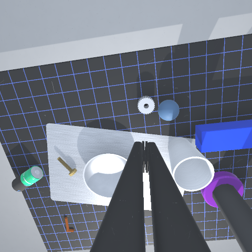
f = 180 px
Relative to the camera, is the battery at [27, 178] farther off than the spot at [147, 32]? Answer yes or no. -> No
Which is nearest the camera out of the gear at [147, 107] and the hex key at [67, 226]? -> The gear is in front.
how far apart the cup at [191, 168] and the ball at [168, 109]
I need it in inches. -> Approximately 4.9 inches.
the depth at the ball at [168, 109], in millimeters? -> 311 millimeters, roughly.
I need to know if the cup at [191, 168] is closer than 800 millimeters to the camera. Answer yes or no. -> Yes
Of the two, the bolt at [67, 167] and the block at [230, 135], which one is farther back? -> I think the bolt.
